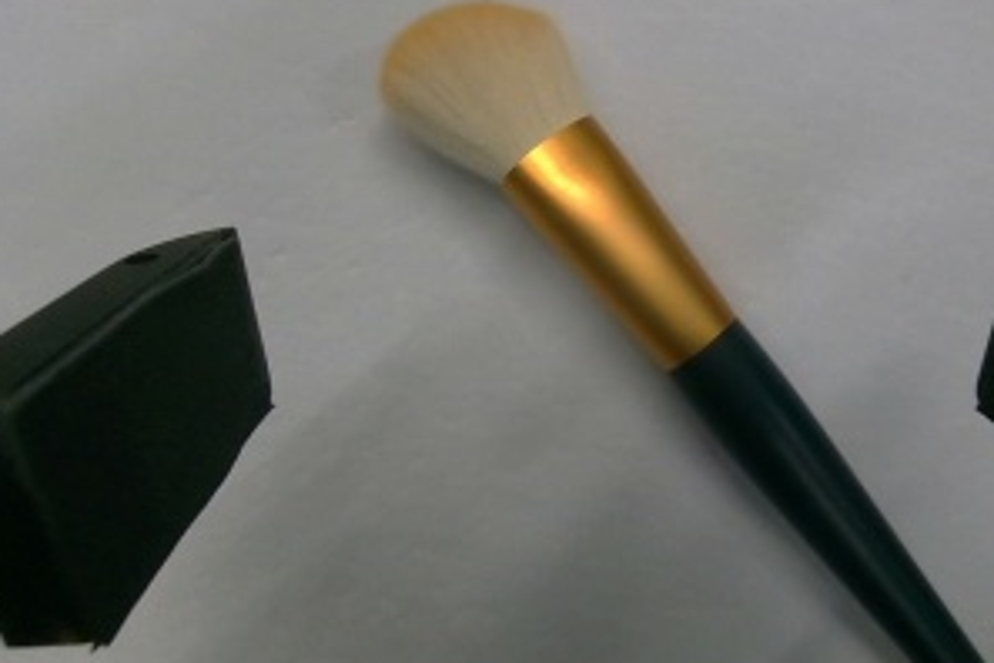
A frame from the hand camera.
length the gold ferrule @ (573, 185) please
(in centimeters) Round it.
About 5 cm.

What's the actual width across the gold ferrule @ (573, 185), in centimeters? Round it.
About 2 cm.

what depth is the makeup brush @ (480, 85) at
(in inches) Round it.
About 5 in.

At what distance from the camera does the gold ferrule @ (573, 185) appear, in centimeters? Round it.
About 13 cm.

